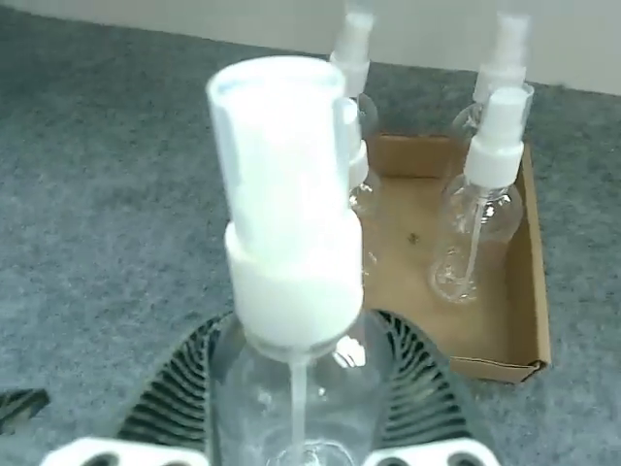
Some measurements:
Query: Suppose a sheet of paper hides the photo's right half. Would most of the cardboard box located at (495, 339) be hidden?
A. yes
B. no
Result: A. yes
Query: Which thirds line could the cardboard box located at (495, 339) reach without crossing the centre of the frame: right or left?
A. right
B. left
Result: A. right
